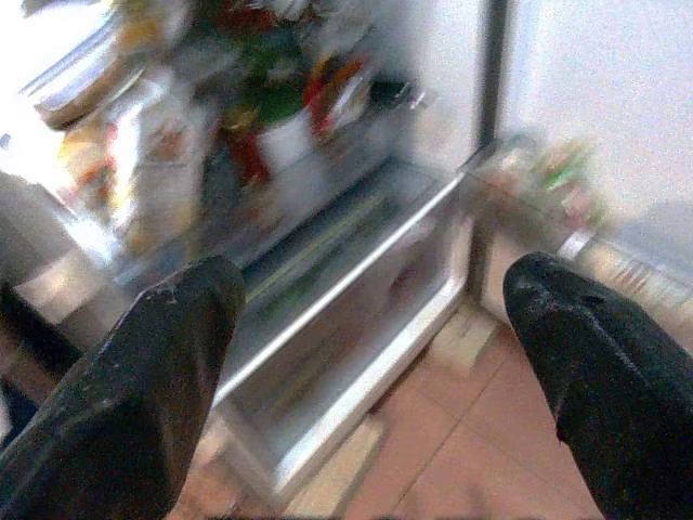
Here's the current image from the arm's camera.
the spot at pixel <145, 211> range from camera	47.9 cm
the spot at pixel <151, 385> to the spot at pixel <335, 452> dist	77.7 cm
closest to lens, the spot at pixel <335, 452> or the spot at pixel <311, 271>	the spot at pixel <311, 271>
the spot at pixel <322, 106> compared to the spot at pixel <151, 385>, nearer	the spot at pixel <151, 385>
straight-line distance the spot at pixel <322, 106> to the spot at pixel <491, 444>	66.0 cm
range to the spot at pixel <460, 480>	78.1 cm
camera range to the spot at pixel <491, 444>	81.6 cm
